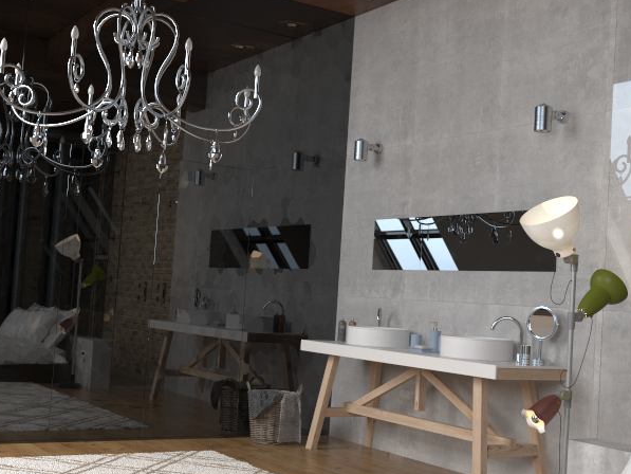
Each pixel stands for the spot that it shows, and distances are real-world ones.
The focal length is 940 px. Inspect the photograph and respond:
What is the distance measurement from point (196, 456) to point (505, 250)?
2.36 m

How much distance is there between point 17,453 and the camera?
226 inches

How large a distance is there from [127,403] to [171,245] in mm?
1148

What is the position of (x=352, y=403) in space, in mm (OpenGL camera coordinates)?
(264, -1191, -6695)

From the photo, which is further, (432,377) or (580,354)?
(432,377)

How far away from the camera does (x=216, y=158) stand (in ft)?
16.9

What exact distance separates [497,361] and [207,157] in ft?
8.71

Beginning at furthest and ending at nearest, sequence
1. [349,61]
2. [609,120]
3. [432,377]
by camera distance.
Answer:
[349,61], [432,377], [609,120]

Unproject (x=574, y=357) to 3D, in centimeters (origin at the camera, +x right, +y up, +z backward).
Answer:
(148, -69, -538)

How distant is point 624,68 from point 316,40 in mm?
3361

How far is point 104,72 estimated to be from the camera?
254 inches

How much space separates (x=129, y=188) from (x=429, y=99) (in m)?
2.21

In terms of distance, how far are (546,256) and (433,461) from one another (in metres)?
1.67

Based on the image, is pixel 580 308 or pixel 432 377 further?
pixel 432 377

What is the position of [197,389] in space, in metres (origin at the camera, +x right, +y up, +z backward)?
(-0.86, -1.11, -6.78)

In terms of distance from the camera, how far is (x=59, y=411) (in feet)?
20.5

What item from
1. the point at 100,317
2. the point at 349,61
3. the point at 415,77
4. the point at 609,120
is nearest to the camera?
the point at 609,120

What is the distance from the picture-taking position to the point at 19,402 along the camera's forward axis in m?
6.09

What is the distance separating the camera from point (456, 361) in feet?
17.6

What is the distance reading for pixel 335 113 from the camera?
7493 mm

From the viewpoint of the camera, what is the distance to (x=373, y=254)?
7094 mm

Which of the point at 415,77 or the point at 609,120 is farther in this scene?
the point at 415,77

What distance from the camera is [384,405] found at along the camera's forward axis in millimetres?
6829
